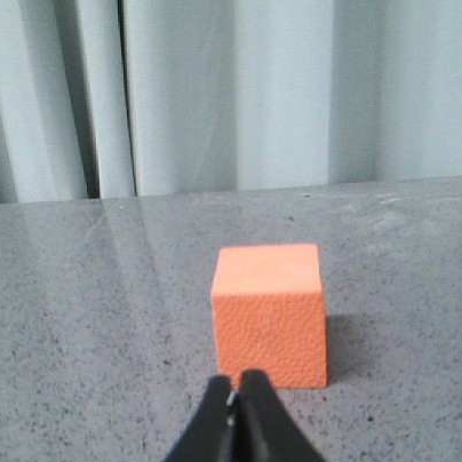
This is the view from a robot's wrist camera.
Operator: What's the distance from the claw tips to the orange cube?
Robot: About 173 mm.
